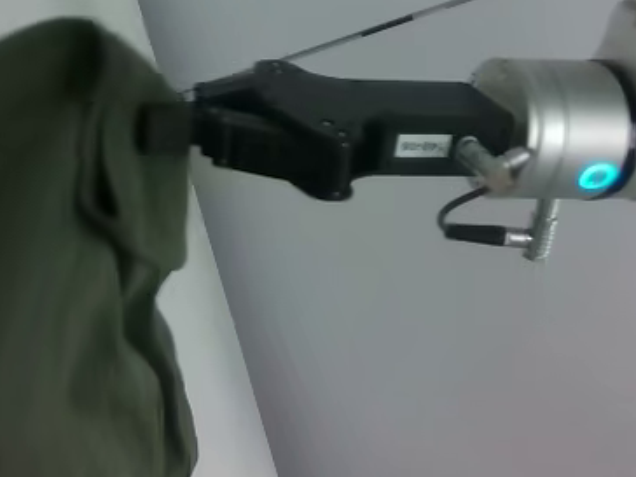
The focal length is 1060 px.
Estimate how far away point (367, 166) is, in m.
0.445
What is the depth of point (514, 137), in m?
0.448
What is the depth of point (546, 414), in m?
0.793
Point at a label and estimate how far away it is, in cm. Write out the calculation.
Position in the image: (411, 145)
Edges: (395, 146), (451, 146)
Size in the image = 451 - 395 = 56 px
Physical size ≈ 2.4 cm
Distance from the camera = focal length · physical size / size in the image = 1060 · 2.4 / 56 = 45.4 cm
